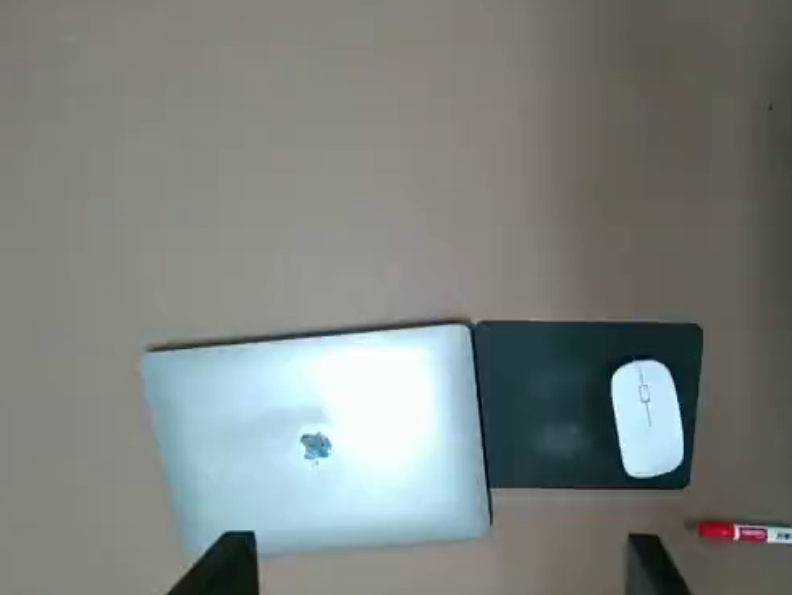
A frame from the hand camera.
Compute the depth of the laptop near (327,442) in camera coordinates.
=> Approximately 589 millimeters.
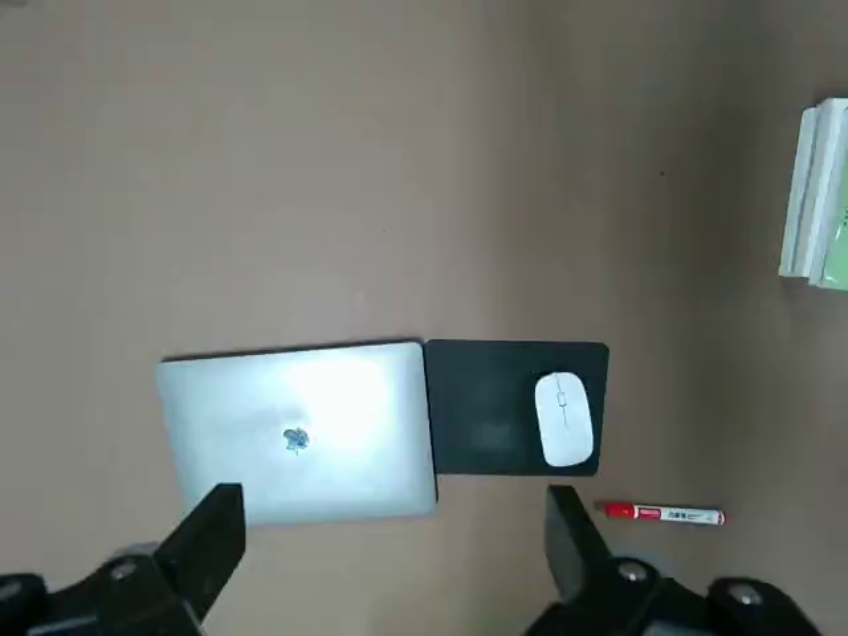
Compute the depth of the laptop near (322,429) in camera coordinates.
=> Approximately 596 millimeters.
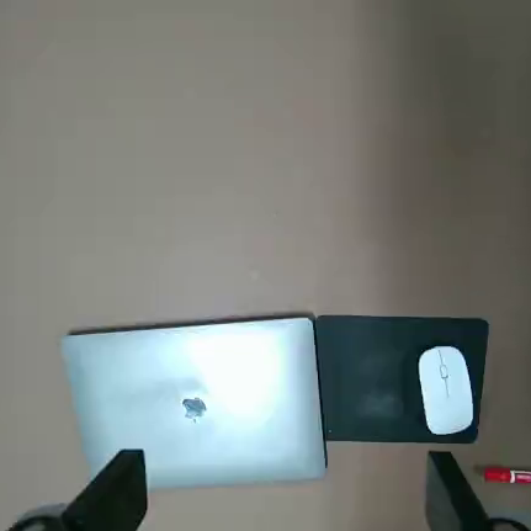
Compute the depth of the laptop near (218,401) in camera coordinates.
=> Approximately 590 millimeters.
